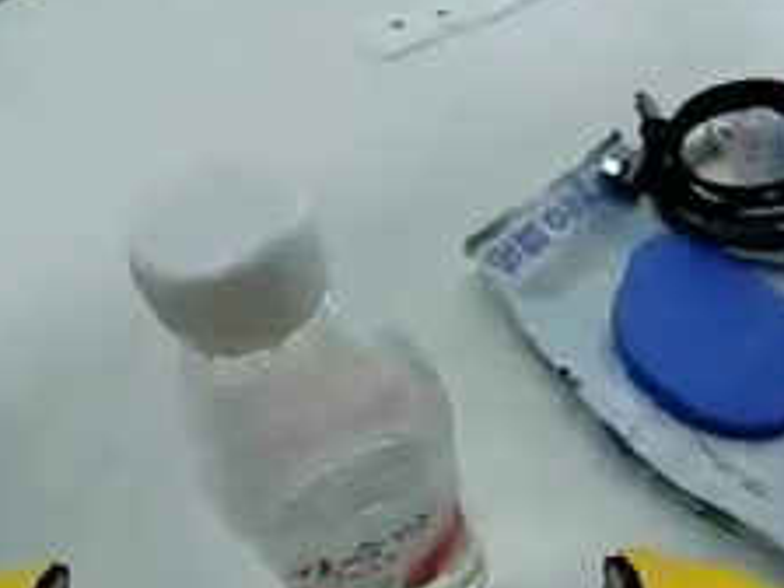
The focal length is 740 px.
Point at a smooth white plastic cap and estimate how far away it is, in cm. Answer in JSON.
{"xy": [229, 267], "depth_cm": 11.0}
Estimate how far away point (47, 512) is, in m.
0.299
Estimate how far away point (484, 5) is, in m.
0.506
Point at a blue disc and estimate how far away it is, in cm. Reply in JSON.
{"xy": [712, 341], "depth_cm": 25.6}
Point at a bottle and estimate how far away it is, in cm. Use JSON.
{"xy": [323, 425], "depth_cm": 13.2}
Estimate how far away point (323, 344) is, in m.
0.128
